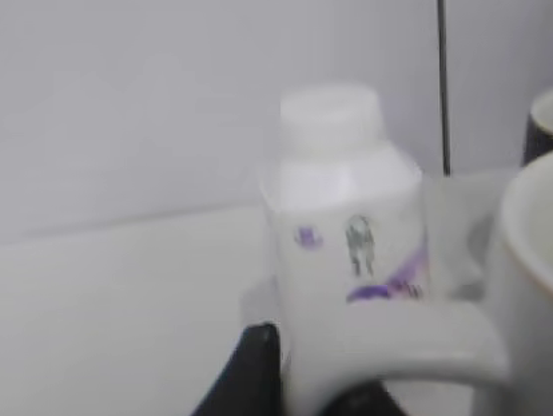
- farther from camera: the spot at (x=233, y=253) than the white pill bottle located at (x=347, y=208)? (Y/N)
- Y
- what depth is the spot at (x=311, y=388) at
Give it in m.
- around 0.091 metres
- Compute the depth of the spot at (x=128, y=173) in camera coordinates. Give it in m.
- around 0.417 metres
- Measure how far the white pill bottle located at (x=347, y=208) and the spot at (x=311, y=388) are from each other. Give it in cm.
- around 13.1 centimetres
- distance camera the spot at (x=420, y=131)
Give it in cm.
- around 41.9 centimetres
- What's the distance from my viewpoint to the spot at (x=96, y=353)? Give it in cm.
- around 31.4 centimetres
